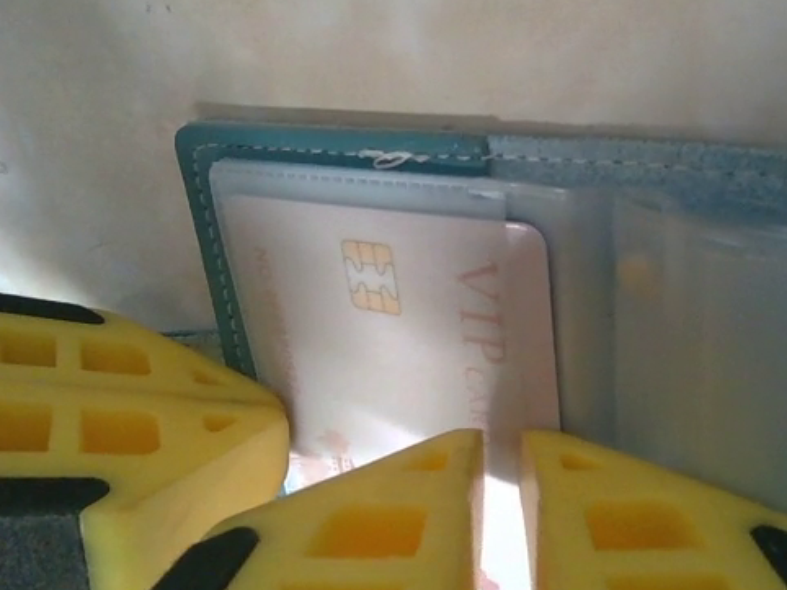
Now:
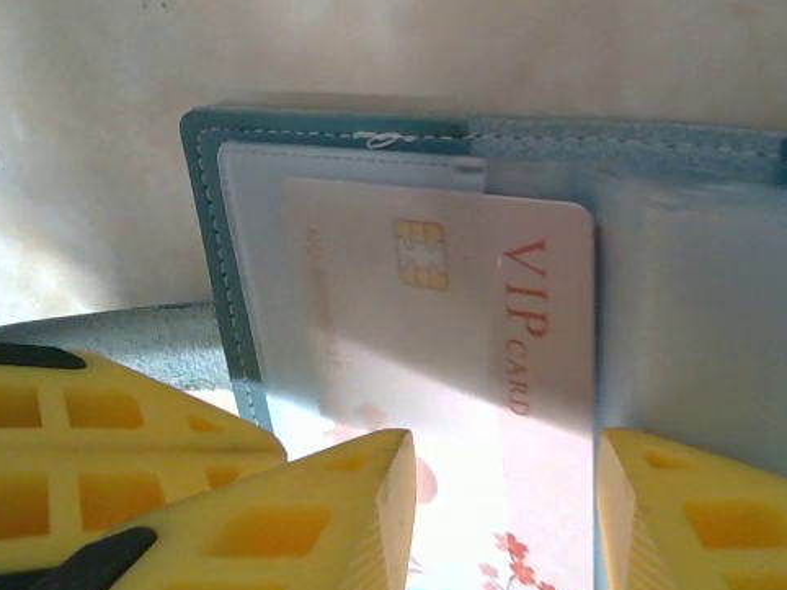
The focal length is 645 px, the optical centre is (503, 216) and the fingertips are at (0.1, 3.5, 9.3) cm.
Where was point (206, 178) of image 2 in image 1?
[204, 199]
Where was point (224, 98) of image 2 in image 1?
[226, 112]
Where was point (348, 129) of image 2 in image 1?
[353, 148]
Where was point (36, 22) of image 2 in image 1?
[38, 25]
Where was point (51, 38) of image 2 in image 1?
[53, 42]
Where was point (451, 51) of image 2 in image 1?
[487, 60]
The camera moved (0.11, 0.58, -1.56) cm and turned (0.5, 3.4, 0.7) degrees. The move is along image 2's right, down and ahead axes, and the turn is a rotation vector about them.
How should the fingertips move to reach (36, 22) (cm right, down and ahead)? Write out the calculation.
In image 1: (38, 25)
Lens distortion: small
With the camera's turn undone = (38, 25) rotated by (-0.5, -3.4, -0.7) degrees = (-24, 29)
Parallax in x = -24 - 36 = -60 px
Pixels from centre = -24 - 503 = -527 px
Depth = (focal length · move right - pixels from centre · move ahead) / parallax = (645 · 0.11 - (-527) · (-1.56)) / (-60) = (70.95 - 822.12) / (-60) = -751.17 / (-60) = 12.5 cm
Right of the camera ≈ -9.2 cm
Down from the camera ≈ -3.8 cm
Offset = (right, down, depth) - fingertips = (-9.2, -3.8, 12.5) - (0.1, 3.5, 9.3) = (-9.3, -7.3, 3.2) cm
Between the fingers? no
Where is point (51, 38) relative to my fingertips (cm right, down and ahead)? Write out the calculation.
In image 1: (53, 42)
Lens distortion: small
With the camera's turn undone = (53, 42) rotated by (-0.5, -3.4, -0.7) degrees = (-7, 46)
Parallax in x = -7 - 51 = -58 px
Pixels from centre = -7 - 503 = -510 px
Depth = (focal length · move right - pixels from centre · move ahead) / parallax = (645 · 0.11 - (-510) · (-1.56)) / (-58) = (70.95 - 795.6) / (-58) = -724.65 / (-58) = 12.5 cm
Right of the camera = (x - centre x) · depth / focal length = (51 - 503) · 12.5 / 645 = -8.8 cm
Down from the camera = (y - centre y) · depth / focal length = (38 - 216) · 12.5 / 645 = -3.4 cm
Offset = (right, down, depth) - fingertips = (-8.8, -3.4, 12.5) - (0.1, 3.5, 9.3) = (-8.9, -6.9, 3.2) cm
Between the fingers? no
